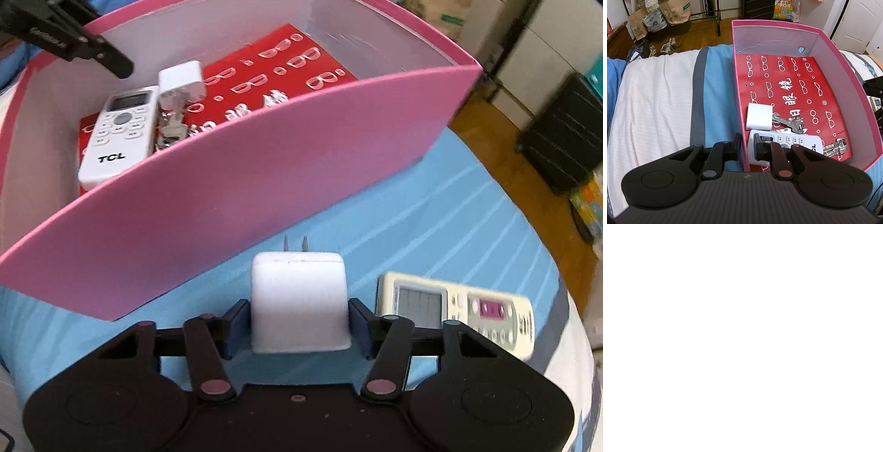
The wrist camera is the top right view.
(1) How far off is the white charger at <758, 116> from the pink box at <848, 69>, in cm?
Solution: My estimate is 20 centimetres.
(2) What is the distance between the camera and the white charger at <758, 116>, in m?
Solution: I'd estimate 0.21 metres.
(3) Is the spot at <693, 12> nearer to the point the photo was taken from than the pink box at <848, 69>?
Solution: no
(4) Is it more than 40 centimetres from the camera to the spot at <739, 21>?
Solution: no
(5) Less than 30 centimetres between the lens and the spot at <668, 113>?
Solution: yes
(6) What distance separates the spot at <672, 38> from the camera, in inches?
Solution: 38 inches from the camera.
